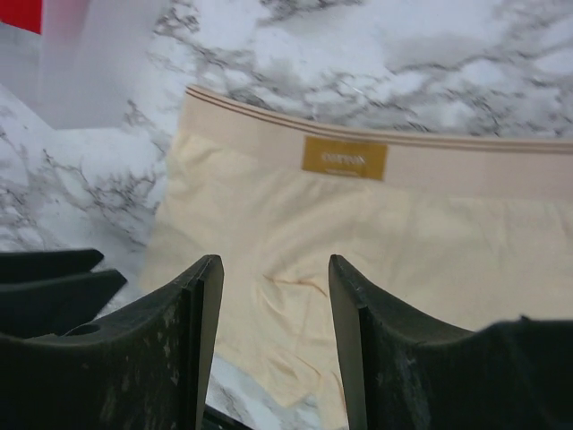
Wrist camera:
[request] How far apart sideways are the gripper tips and the underwear at (454, 223), and in what direction (meters)? No need to be exact.
[reply] right 0.11
[request] Determine the axial distance between the fingertips and the underwear at (454, 223). Give it in meters. No need to be exact.
[reply] 0.06
